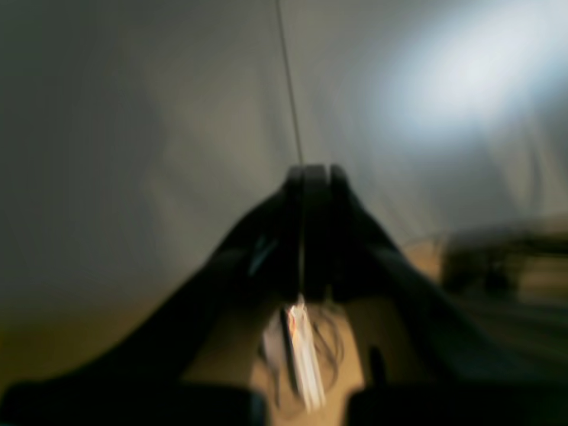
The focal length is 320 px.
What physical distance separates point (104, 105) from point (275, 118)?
0.340ft

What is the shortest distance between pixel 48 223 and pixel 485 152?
33.3 centimetres

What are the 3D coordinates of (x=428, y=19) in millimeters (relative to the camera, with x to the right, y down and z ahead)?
(139, -186, 297)

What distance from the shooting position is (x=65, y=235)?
0.591 ft

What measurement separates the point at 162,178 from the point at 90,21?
107 millimetres

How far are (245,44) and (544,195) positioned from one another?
1.026 feet

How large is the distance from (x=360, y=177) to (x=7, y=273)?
0.214 m

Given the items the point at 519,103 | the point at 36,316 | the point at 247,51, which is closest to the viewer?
the point at 36,316

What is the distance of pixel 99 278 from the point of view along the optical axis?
18.1cm

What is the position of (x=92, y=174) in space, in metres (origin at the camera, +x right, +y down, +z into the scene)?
(-0.106, -0.021, 0.189)

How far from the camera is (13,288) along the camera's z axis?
0.170 m

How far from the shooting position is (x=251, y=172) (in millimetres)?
216

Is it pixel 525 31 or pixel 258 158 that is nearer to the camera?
pixel 258 158

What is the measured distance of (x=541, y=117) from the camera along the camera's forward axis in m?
0.318

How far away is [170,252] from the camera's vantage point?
7.61 inches

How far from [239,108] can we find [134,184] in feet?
0.274

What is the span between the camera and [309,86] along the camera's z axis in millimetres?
242

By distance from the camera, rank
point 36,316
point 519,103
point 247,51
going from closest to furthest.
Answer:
point 36,316 < point 247,51 < point 519,103

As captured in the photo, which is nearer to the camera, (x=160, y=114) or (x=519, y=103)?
(x=160, y=114)

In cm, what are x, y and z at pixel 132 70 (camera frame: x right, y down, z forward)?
(-9.3, -8.8, 20.8)

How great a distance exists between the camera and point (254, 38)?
23.7cm

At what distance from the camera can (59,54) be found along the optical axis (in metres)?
0.198

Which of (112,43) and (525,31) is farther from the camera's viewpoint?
(525,31)
